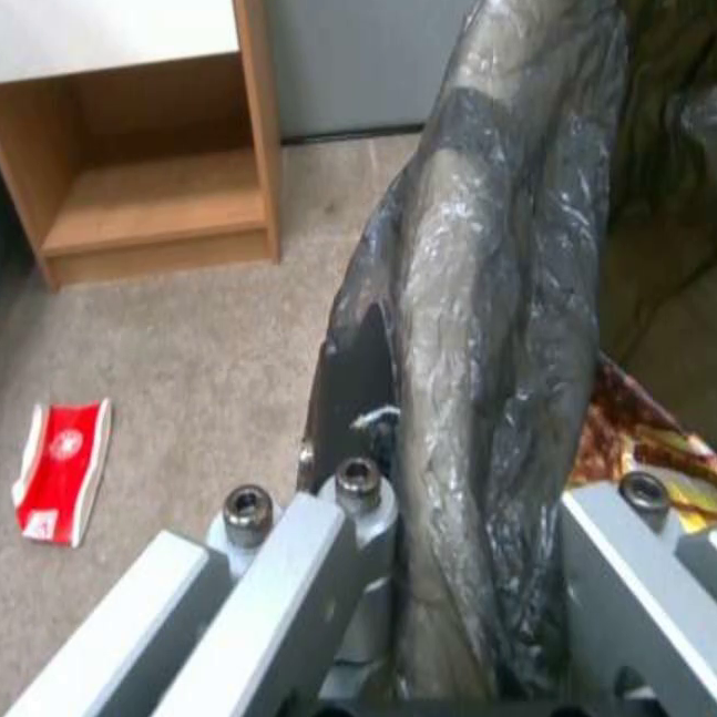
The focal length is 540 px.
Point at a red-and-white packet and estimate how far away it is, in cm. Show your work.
Position in the image: (61, 471)
Opposite edges: (22, 455), (100, 478)
Size in pixels = √((100 - 22)² + (478 - 455)²) = 81 px
True size ≈ 10.5 cm
Distance = focal length × true size / size in pixels = 540 × 10.5 / 81 = 70.0 cm
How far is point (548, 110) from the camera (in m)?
0.130
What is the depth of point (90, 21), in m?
0.688
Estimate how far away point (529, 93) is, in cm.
12.7
